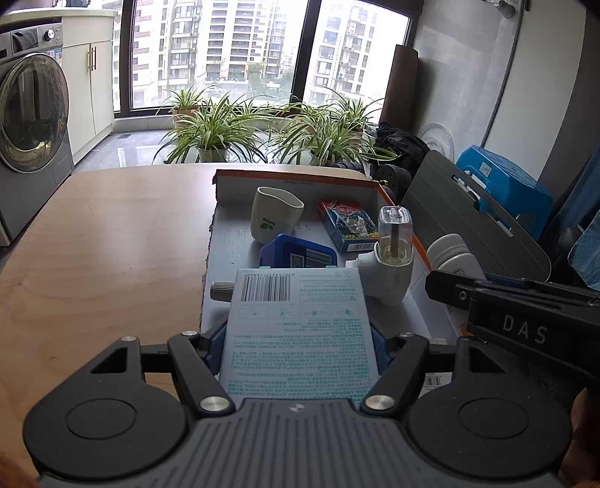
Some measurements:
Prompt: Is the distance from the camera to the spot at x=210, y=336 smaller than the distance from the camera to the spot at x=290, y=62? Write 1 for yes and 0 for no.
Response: 1

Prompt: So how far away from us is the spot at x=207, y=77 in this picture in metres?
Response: 1.51 meters

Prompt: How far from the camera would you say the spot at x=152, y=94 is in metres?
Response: 1.51 meters

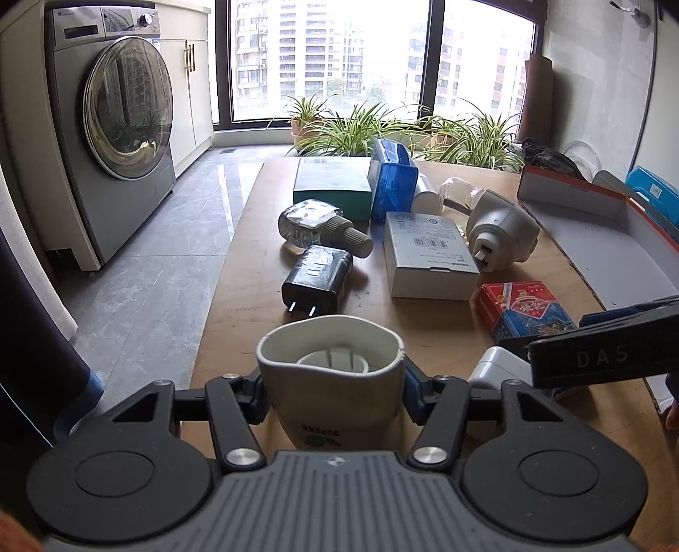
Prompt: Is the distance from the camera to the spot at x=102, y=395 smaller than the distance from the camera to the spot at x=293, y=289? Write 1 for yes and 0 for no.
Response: 0

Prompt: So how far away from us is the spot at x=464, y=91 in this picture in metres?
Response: 1.57 meters

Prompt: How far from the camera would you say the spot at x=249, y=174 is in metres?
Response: 1.37 meters

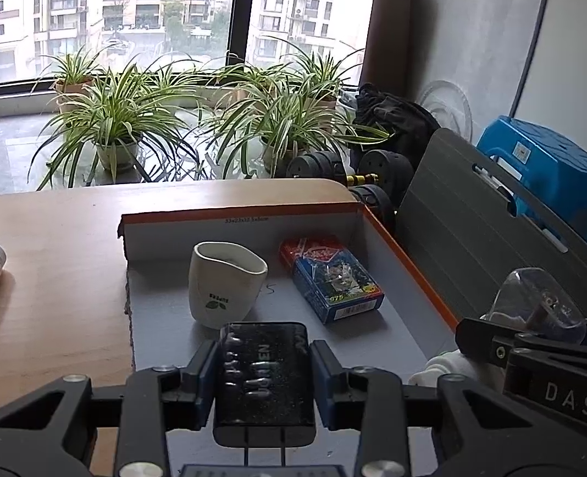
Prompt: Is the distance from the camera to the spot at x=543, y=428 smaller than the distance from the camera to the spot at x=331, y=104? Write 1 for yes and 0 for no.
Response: 1

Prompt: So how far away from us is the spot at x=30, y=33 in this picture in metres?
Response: 1.42 meters

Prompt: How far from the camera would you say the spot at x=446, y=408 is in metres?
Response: 0.08 meters

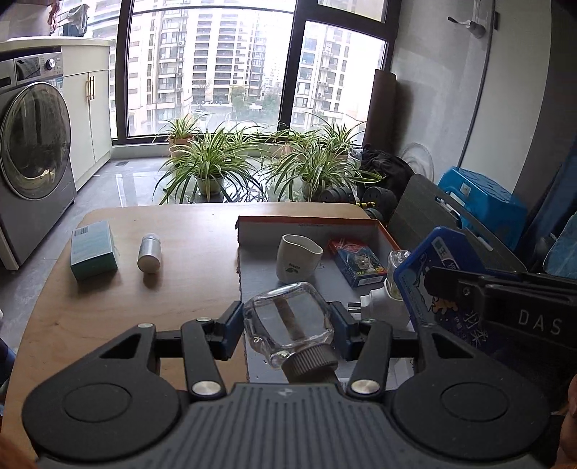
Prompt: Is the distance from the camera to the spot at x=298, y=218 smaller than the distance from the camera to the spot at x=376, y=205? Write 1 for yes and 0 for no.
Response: 1

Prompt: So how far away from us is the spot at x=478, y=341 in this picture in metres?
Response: 0.12 meters

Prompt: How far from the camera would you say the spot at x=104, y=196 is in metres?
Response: 1.22 meters

